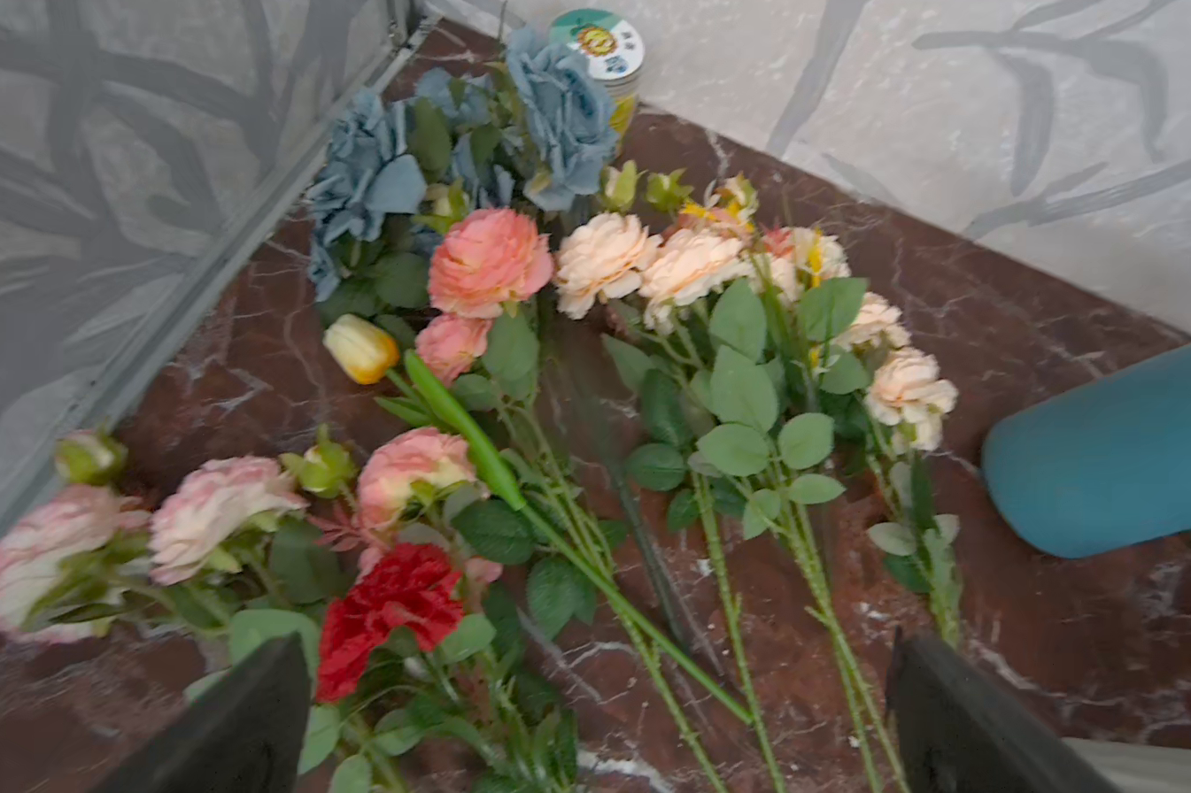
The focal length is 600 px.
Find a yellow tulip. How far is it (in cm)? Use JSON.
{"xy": [364, 350], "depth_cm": 36.6}
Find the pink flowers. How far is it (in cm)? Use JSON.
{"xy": [678, 265], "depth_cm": 36.4}
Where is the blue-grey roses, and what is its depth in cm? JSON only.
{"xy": [377, 173], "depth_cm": 36.6}
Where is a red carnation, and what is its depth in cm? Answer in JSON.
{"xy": [395, 611], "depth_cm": 25.5}
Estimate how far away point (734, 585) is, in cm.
38.6
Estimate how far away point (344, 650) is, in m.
0.25
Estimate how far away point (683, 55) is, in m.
0.55
